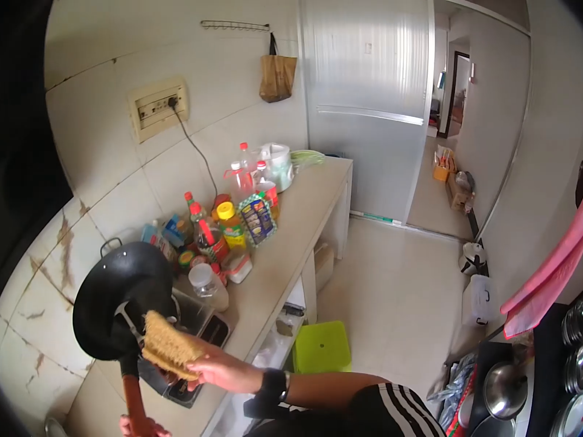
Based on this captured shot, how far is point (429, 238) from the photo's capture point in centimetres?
167.9

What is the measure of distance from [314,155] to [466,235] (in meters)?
1.59

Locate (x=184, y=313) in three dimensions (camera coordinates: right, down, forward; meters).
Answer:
(-0.296, 0.255, 0.526)

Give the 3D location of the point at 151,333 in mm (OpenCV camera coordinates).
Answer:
(-227, 180, 272)

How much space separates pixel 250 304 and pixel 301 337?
0.48 m

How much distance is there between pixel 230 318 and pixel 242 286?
0.417ft

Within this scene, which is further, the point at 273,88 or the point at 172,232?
the point at 273,88

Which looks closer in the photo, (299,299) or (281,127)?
(299,299)

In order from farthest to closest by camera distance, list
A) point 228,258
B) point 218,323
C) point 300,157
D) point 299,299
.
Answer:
point 300,157, point 299,299, point 228,258, point 218,323

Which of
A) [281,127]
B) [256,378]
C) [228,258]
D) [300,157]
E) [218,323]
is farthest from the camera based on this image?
[281,127]

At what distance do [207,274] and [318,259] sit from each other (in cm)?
94.4

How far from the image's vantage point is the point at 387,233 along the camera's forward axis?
1.83 metres

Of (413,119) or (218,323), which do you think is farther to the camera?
(413,119)

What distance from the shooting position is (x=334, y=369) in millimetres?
840

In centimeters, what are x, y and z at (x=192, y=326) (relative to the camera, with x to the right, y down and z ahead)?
(-26.6, 28.2, 50.3)

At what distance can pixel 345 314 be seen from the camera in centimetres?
137.0

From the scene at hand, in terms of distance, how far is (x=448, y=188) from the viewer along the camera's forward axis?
210.5 cm

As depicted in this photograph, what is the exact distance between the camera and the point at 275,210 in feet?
2.96

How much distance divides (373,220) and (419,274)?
2.254 feet

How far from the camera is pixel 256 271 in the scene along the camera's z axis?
0.74m

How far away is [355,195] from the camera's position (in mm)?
1986

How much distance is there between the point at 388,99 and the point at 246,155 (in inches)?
43.25

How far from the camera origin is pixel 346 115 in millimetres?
1510
